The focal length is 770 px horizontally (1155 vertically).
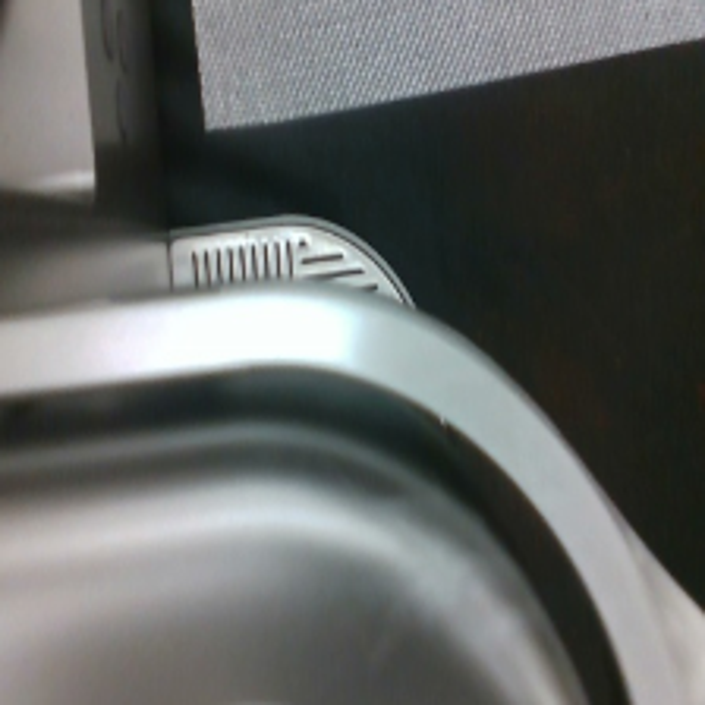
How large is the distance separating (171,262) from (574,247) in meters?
0.205

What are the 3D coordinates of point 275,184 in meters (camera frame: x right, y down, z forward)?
(-0.045, -0.057, 0.392)

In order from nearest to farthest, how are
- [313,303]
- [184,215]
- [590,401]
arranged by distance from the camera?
[313,303]
[184,215]
[590,401]

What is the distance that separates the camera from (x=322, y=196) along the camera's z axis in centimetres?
39.5

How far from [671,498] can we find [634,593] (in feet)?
1.100

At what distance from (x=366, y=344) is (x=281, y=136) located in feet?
1.002

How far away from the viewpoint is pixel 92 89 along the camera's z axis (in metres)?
0.262

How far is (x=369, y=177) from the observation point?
0.396m

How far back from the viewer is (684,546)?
0.420m

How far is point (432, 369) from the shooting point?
100 millimetres

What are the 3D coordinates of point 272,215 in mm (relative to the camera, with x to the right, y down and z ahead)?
(-47, -47, 393)

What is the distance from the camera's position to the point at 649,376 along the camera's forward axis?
412 mm

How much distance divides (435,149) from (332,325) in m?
0.311

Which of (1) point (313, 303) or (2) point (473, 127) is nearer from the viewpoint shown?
(1) point (313, 303)

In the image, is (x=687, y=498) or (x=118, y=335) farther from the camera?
(x=687, y=498)

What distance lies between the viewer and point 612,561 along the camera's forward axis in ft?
0.354

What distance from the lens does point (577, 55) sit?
399 millimetres

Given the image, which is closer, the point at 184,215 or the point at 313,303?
the point at 313,303

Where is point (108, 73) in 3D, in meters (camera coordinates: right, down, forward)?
(-0.094, -0.068, 0.286)

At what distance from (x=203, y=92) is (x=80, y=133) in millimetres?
136

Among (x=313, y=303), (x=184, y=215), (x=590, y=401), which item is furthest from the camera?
(x=590, y=401)

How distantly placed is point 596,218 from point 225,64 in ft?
0.648

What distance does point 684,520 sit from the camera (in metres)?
0.419
